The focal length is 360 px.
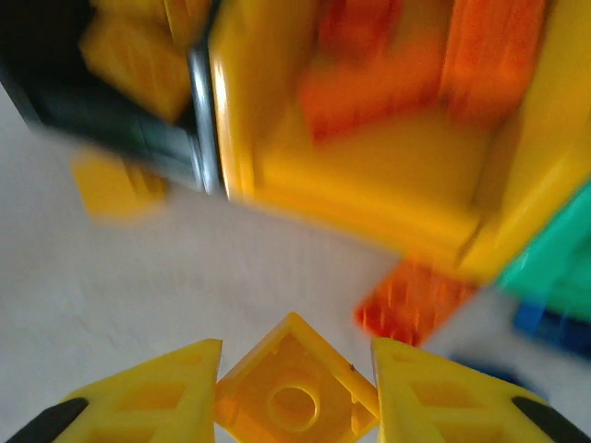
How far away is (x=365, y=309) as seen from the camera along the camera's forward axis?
0.544 ft

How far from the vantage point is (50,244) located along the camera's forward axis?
222 mm

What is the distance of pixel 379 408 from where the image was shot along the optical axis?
79mm

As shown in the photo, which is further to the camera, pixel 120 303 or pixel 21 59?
pixel 120 303

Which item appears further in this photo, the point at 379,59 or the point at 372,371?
the point at 379,59

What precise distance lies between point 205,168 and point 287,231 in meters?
0.057

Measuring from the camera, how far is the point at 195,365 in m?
0.076

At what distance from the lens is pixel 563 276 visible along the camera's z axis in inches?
5.11

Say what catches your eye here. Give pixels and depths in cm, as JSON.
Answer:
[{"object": "yellow-orange container", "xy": [369, 208], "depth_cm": 14.5}, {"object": "yellow lego", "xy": [294, 399], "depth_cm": 8.8}]

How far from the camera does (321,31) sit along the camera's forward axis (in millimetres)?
174

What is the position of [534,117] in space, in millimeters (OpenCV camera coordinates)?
(87, -38, 129)

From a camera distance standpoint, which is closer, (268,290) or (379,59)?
(379,59)

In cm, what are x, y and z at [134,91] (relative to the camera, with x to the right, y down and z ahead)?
(-8.3, -6.9, 19.0)

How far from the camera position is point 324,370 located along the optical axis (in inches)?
3.42

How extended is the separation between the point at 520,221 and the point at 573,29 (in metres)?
0.066

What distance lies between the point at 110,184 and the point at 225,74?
96mm

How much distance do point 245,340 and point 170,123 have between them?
0.382 feet

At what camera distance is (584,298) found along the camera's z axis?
0.134 meters
